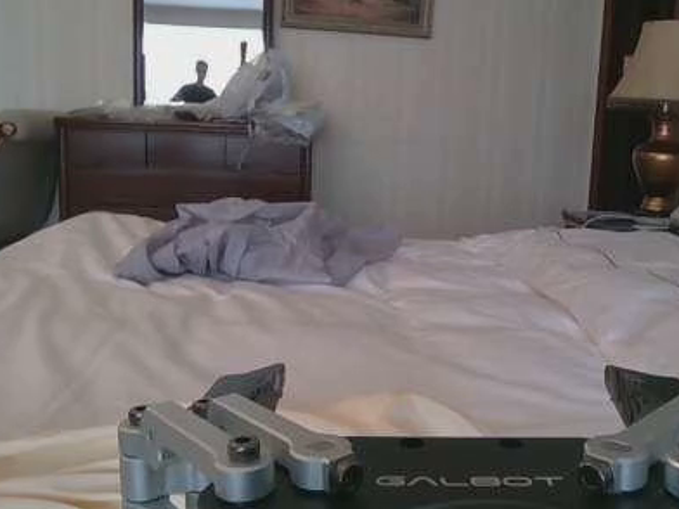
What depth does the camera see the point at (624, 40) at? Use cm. Approximately 344.3 cm
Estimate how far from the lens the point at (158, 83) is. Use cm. Approximately 357.7 cm
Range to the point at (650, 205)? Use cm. Approximately 245.1 cm
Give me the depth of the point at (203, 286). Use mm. Approximately 1156 mm
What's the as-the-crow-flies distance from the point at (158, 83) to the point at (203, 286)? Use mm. Approximately 2688 mm
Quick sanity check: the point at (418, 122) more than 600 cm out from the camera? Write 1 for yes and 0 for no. 0
